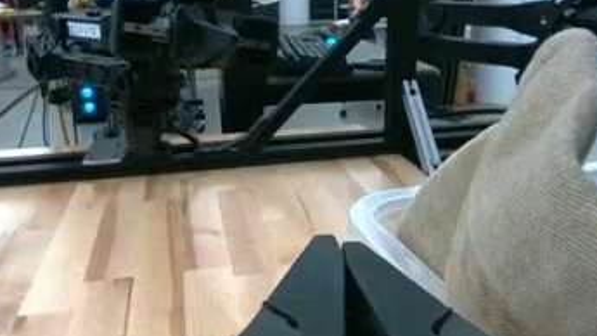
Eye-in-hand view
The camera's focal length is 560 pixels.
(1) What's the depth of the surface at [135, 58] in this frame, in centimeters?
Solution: About 71.0 centimeters.
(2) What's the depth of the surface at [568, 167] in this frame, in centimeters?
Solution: About 11.2 centimeters.
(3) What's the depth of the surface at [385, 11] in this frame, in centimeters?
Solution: About 77.2 centimeters.
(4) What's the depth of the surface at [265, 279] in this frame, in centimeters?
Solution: About 43.8 centimeters.
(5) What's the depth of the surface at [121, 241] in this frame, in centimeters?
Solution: About 50.6 centimeters.
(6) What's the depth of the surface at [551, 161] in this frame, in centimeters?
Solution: About 11.6 centimeters.
